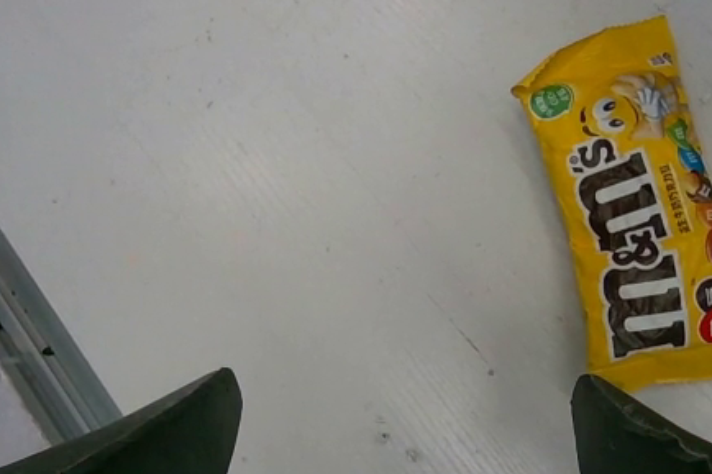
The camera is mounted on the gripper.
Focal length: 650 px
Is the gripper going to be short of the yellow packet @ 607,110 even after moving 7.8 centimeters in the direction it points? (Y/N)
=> Y
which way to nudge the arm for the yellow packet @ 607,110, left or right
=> right
